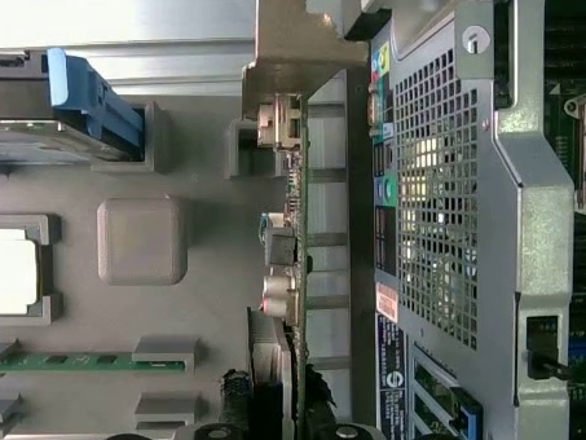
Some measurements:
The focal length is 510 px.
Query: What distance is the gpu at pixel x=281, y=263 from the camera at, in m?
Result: Depth: 0.150 m.
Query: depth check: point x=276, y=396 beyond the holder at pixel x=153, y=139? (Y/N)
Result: N
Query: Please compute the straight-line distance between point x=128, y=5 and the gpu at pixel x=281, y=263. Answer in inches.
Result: Best guess: 9.0 in.
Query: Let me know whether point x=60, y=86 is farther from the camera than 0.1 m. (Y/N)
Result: Y
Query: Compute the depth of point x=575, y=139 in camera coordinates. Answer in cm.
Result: I'd say 31.7 cm.
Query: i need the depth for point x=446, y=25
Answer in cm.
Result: It's about 20.6 cm away.
